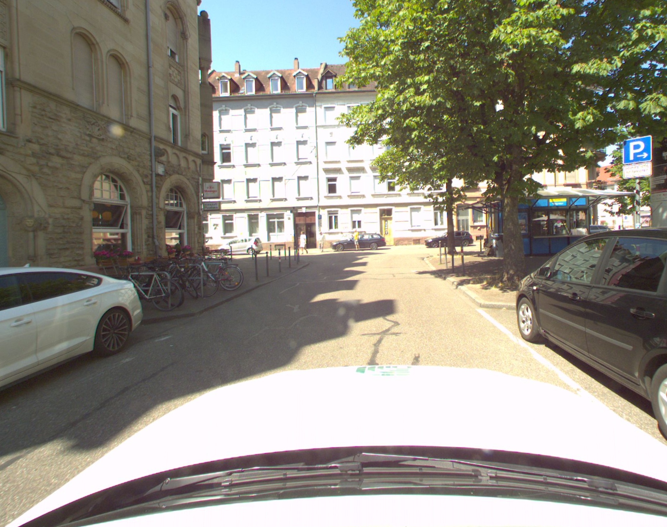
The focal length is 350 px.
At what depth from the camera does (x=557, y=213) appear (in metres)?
14.8

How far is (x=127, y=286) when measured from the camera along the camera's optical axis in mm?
6100

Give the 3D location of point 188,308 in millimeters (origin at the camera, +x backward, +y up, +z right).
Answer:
(-8465, -952, -3156)

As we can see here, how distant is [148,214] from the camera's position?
13.8m

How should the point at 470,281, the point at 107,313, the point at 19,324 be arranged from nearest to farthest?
the point at 19,324
the point at 107,313
the point at 470,281

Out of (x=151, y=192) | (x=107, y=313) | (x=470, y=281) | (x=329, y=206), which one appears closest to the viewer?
(x=107, y=313)

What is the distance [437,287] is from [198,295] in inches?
248

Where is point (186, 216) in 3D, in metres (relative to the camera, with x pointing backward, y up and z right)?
(-16.71, 2.14, -6.50)

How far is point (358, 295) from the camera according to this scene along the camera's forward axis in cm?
876

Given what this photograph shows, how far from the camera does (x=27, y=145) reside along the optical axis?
30.9 feet

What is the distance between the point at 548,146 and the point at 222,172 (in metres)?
33.3

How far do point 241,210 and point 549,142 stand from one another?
32.7 metres

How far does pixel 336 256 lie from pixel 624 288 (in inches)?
836

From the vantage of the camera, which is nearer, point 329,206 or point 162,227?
point 162,227

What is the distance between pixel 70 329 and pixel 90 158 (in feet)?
27.3

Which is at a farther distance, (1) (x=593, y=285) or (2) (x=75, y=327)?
(2) (x=75, y=327)

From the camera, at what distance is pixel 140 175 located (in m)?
13.3

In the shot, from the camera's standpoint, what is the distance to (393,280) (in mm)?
11156

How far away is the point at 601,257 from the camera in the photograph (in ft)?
10.4

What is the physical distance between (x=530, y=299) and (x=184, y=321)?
253 inches

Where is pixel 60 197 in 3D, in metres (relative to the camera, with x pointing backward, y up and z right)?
(-10.33, 1.80, -7.20)

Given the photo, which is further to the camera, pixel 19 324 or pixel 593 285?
pixel 19 324

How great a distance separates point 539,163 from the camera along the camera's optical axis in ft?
28.8
